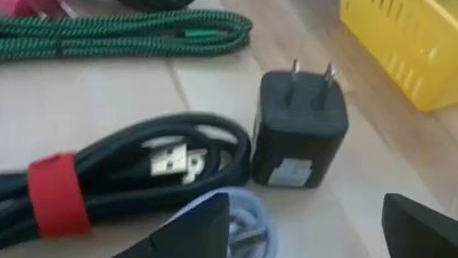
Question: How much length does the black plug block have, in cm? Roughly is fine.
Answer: 5

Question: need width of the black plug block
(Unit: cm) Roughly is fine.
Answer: 3

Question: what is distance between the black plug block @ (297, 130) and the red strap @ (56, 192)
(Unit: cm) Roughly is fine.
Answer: 8

